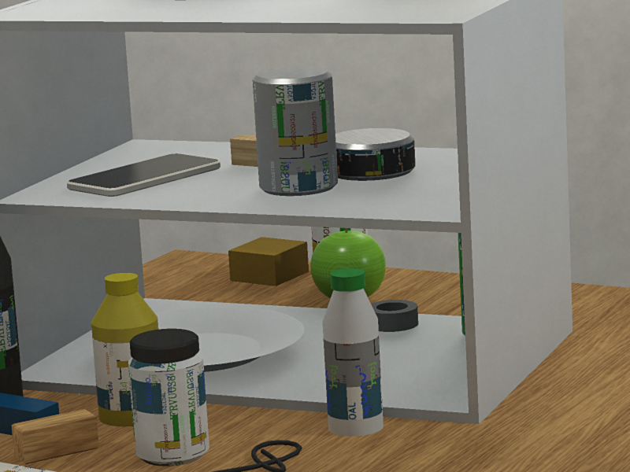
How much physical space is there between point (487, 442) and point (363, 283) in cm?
17.5

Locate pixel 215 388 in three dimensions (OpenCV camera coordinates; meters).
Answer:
(-0.093, 0.142, 2.187)

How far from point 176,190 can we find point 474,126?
33.4 cm

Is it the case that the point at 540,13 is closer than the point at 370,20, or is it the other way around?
the point at 370,20

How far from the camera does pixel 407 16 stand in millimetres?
2042

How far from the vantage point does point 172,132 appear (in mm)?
4594

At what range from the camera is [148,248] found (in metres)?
4.635

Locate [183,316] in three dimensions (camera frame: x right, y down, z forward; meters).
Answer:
(-0.133, 0.082, 2.378)

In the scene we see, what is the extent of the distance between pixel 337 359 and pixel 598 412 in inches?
9.47

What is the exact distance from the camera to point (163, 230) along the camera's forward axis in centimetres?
463.4

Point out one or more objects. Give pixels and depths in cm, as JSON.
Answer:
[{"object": "block", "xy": [55, 436], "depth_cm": 204.1}]

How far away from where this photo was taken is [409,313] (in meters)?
2.338

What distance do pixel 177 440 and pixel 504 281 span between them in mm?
342

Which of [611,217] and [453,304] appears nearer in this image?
[453,304]

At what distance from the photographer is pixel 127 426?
2120mm

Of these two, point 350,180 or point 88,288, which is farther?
point 88,288

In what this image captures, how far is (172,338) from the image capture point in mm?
2004

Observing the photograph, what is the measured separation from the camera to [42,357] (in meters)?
2.311
